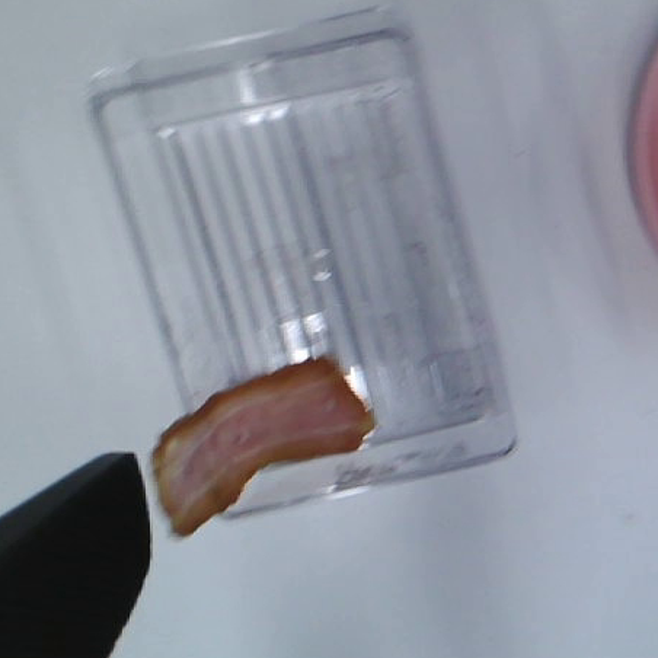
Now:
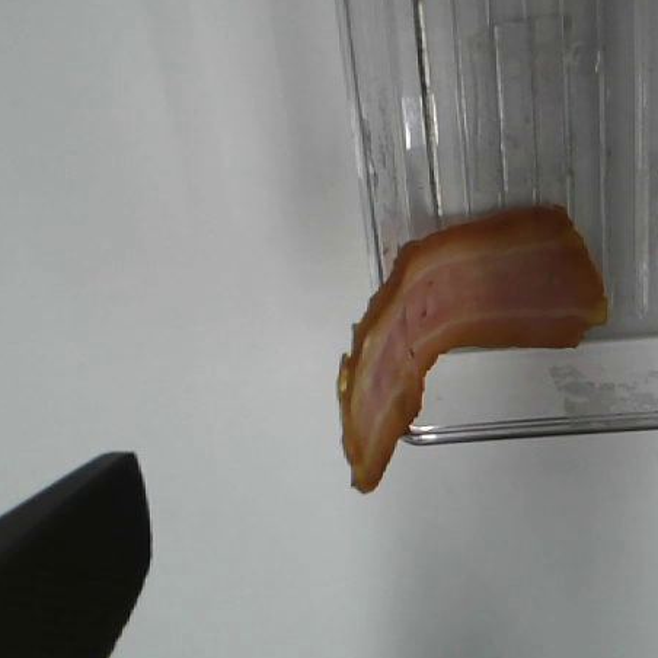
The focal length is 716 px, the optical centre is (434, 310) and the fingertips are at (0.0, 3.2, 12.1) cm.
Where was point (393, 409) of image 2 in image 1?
[208, 494]
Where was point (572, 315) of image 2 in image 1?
[350, 428]
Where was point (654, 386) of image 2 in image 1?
[397, 462]
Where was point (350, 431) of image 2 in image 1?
[162, 496]
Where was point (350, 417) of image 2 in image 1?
[161, 486]
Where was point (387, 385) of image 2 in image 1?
[201, 477]
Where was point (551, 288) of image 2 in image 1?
[331, 412]
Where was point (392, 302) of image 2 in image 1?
[199, 423]
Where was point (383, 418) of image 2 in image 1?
[197, 497]
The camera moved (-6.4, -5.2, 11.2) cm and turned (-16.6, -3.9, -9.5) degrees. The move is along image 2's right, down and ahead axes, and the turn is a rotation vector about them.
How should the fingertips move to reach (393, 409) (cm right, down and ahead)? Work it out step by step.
Same point in image 1: (208, 494)
Lens distortion: small
Corrected for the turn = (208, 494) rotated by (16.6, 3.9, 9.5) degrees = (256, 248)
Shift in y = 248 - 409 = -161 px
Pixels from centre = 248 - 310 = -62 px
Depth = (focal length * move down - pixels from centre * move ahead) / shift = (716 * (-5.2) - (-62) * 11.2) / (-161) = (-3723.2 - (-694.4)) / (-161) = -3028.8 / (-161) = 18.8 cm
Right of the camera = (x - centre x) * depth / focal length = (393 - 434) * 18.8 / 716 = -1.1 cm
Down from the camera = (y - centre y) * depth / focal length = (409 - 310) * 18.8 / 716 = 2.6 cm
Offset = (right, down, depth) - fingertips = (-1.1, 2.6, 18.8) - (0.0, 3.2, 12.1) = (-1.1, -0.6, 6.7) cm
Between the fingers? no
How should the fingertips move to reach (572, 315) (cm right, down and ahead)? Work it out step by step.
Same point in image 1: (350, 428)
Lens distortion: small
Corrected for the turn = (350, 428) rotated by (16.6, 3.9, 9.5) degrees = (398, 208)
Shift in x = 398 - 572 = -174 px
Pixels from centre = 398 - 434 = -36 px
Depth = (focal length * move right - pixels from centre * move ahead) / shift = (716 * (-6.4) - (-36) * 11.2) / (-174) = (-4582.4 - (-403.2)) / (-174) = -4179.2 / (-174) = 24.0 cm
Right of the camera = (x - centre x) * depth / focal length = (572 - 434) * 24.0 / 716 = 4.6 cm
Down from the camera = (y - centre y) * depth / focal length = (315 - 310) * 24.0 / 716 = 0.2 cm
Offset = (right, down, depth) - fingertips = (4.6, 0.2, 24.0) - (0.0, 3.2, 12.1) = (4.6, -3.0, 11.9) cm
Between the fingers? no
